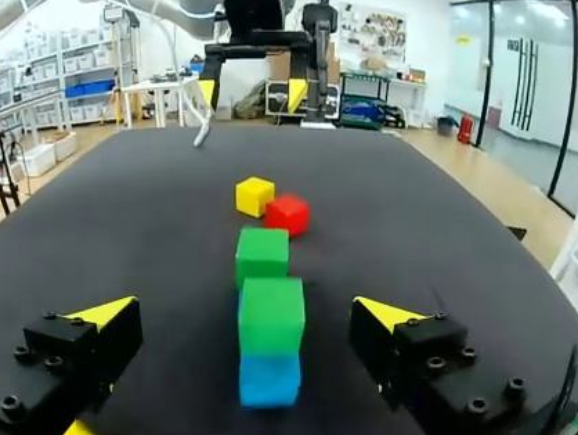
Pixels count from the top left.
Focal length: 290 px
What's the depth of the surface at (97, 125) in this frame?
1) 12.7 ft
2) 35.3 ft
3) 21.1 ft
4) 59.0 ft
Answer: 1) 12.7 ft
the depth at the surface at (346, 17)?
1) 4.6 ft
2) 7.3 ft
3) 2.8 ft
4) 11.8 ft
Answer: 4) 11.8 ft
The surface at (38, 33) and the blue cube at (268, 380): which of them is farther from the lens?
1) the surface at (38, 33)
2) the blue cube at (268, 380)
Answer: 1) the surface at (38, 33)
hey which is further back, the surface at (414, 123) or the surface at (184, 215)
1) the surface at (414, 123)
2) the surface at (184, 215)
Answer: 1) the surface at (414, 123)
